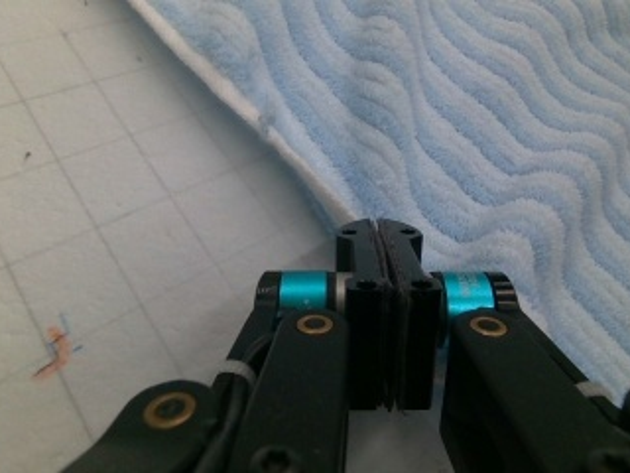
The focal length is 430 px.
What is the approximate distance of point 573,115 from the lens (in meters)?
0.172

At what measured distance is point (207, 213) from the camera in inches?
4.60

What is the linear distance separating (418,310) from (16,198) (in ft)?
0.329

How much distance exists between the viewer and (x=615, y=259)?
13.8 cm

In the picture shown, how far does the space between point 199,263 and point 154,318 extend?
0.056 ft

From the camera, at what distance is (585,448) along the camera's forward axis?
1.85 inches

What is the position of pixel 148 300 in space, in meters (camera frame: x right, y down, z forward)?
(-0.039, 0.015, 0.102)

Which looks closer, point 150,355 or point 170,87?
point 150,355

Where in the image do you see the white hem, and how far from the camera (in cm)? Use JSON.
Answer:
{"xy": [229, 93], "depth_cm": 13.6}

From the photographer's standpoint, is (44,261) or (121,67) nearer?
(44,261)

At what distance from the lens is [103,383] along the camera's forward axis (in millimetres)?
91

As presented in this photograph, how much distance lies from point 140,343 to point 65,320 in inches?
0.67

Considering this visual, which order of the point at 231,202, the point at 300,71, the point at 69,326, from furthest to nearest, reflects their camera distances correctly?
the point at 300,71, the point at 231,202, the point at 69,326

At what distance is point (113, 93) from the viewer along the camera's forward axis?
0.131 meters

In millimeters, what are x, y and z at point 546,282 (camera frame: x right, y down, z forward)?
(68, 14, 123)

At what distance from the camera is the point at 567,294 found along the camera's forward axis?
0.128 m

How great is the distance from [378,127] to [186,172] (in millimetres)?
64

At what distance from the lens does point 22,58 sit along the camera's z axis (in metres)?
0.131
